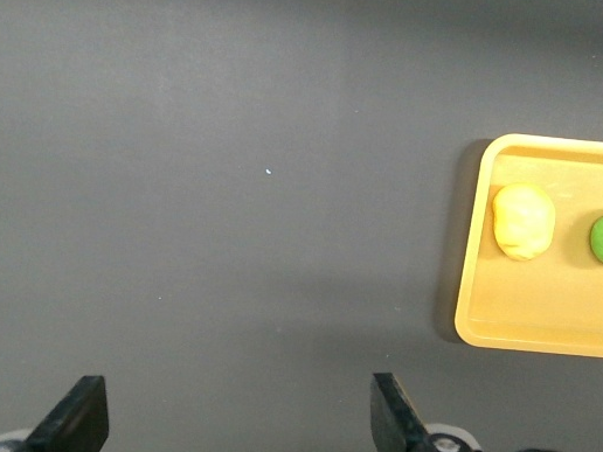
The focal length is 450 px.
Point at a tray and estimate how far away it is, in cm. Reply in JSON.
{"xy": [546, 315], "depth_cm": 58.5}
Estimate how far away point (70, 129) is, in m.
0.556
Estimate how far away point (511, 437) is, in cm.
61.8
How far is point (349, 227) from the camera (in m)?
0.573
